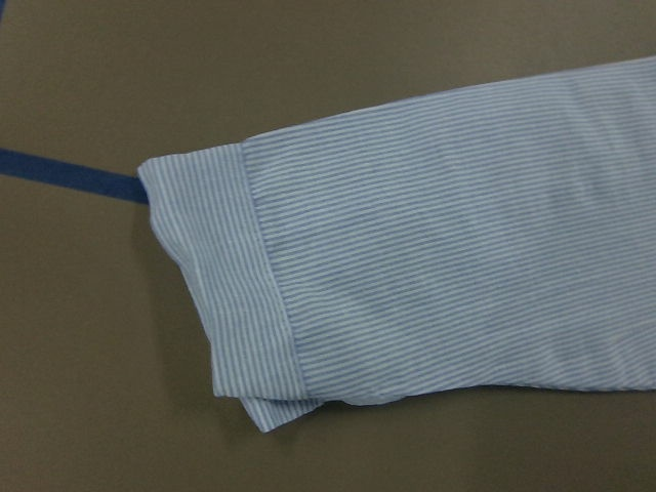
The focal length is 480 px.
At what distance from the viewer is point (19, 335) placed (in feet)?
0.573

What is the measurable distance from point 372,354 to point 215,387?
6.4 centimetres

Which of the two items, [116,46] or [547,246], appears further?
[547,246]

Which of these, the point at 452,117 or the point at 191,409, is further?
the point at 452,117

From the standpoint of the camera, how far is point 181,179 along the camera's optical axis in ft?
0.619

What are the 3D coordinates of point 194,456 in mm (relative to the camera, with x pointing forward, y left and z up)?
(184, 52, -80)

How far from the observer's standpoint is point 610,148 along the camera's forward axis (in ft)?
0.792

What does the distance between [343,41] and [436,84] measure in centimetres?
4.7

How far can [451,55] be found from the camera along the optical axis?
0.748 ft

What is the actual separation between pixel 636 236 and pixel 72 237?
259 millimetres

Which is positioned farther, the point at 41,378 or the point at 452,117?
the point at 452,117

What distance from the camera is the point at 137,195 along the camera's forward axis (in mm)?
189

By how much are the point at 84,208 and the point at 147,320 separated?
0.162 feet

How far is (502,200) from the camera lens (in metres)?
0.224

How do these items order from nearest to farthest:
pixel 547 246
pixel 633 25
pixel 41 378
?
pixel 41 378 → pixel 547 246 → pixel 633 25

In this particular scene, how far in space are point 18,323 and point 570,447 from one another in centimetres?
23.9

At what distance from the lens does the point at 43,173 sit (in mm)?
182

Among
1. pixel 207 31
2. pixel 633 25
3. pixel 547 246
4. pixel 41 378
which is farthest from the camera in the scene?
pixel 633 25

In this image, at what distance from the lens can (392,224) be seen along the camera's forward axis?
0.208 m

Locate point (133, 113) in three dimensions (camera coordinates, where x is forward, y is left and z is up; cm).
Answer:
(19.2, 7.9, 5.5)

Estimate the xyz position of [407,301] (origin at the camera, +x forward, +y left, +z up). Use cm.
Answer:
(20.6, -3.4, -2.3)

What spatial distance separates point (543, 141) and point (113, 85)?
19.6 cm

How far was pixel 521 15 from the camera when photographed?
240 millimetres
